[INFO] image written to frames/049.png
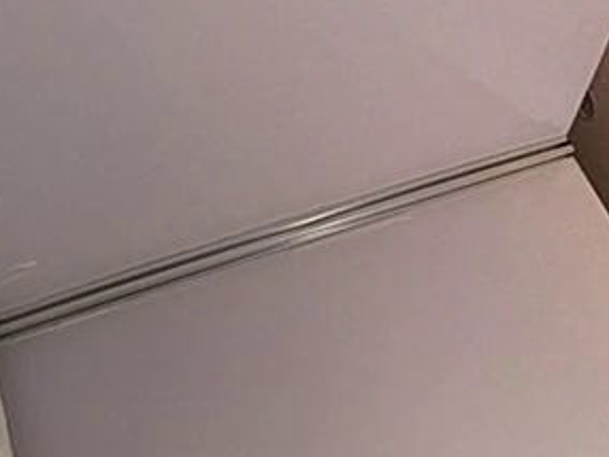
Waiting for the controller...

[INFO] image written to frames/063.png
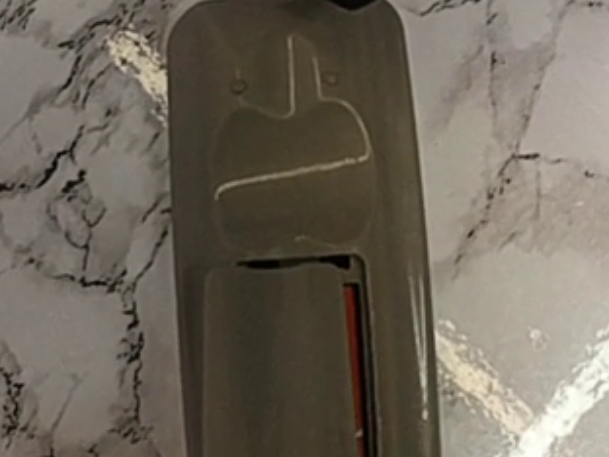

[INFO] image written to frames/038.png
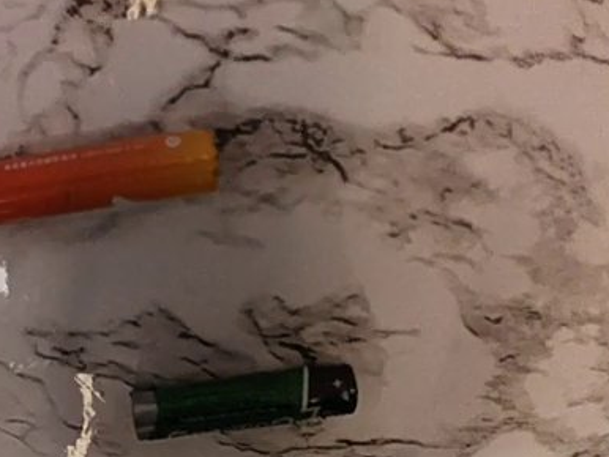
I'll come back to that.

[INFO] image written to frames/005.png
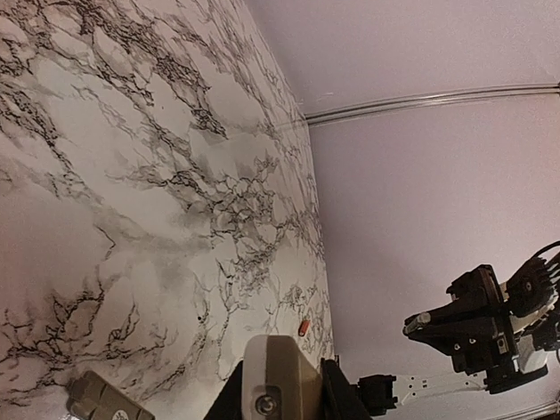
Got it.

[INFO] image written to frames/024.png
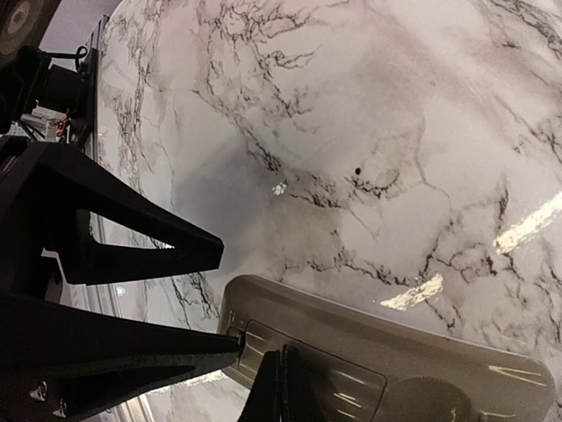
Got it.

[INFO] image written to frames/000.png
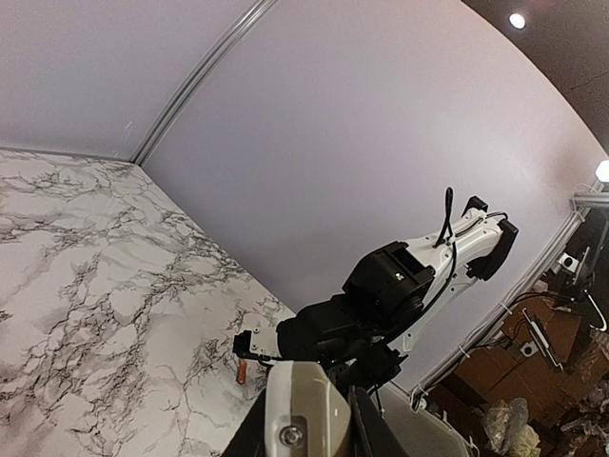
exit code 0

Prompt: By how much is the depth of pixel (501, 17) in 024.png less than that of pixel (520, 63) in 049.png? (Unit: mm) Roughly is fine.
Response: 858 mm

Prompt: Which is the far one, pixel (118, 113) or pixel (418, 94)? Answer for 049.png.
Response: Pixel (418, 94)

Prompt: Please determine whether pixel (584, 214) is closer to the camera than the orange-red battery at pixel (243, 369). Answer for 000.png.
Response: No

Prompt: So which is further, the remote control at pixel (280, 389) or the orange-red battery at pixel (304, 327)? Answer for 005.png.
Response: The orange-red battery

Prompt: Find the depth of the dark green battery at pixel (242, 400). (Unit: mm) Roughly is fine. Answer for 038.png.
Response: 95 mm

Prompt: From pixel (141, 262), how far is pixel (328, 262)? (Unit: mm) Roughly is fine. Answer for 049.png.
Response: 265 mm

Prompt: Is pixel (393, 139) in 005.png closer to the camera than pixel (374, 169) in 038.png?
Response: No

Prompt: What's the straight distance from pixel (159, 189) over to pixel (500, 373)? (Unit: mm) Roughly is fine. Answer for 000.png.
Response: 2389 mm

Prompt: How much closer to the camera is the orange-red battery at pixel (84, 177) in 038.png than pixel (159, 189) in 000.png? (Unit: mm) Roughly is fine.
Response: 681 mm

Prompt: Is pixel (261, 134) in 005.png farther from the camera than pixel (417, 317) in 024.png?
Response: Yes

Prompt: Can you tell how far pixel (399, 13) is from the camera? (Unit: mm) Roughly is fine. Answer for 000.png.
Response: 691 mm

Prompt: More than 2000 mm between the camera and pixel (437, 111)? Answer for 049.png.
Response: No

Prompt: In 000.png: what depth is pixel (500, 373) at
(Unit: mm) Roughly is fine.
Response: 1911 mm

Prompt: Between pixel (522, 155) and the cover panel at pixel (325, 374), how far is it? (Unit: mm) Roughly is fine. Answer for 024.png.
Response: 100 mm

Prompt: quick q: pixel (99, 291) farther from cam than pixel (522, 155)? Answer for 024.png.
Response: Yes

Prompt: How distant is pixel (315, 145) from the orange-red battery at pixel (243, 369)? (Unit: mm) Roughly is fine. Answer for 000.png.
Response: 536 mm

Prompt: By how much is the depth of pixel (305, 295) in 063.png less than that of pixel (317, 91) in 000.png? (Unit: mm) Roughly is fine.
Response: 638 mm

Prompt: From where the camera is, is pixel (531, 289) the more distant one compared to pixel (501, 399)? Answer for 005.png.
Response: No

